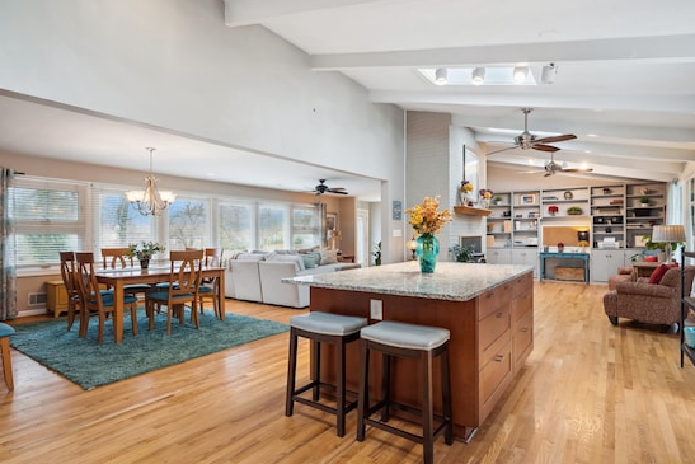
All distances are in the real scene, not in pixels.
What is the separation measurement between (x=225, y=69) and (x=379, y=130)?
2.84 meters

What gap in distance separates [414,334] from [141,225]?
6619 mm

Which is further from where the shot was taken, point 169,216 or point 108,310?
point 169,216

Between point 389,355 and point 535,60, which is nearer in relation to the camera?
point 389,355

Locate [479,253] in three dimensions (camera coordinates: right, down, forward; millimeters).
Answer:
(2521, 421, 7450)

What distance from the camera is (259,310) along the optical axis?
19.5 ft

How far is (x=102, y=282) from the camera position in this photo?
431 centimetres

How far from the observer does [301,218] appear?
10.9 metres

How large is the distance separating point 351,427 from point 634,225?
9.57m

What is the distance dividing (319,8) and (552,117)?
12.9ft

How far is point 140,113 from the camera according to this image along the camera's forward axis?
279cm

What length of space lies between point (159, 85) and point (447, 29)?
2330mm

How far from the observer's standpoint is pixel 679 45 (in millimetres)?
2939

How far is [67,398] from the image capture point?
2.77 metres

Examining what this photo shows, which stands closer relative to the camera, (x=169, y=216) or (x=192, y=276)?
(x=192, y=276)

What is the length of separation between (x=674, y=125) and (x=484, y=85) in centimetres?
241

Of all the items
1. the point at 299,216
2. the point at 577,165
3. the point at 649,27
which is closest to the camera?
the point at 649,27

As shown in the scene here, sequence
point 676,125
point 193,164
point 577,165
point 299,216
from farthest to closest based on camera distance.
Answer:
point 299,216 → point 577,165 → point 193,164 → point 676,125

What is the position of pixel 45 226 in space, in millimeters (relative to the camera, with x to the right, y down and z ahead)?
(-4683, -74, 5953)

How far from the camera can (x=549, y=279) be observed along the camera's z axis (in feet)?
32.6

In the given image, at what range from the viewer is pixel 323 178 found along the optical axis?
826 cm

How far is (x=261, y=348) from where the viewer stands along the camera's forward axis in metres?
4.01

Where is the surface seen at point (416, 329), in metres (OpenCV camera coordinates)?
(0.38, 0.54, 2.14)
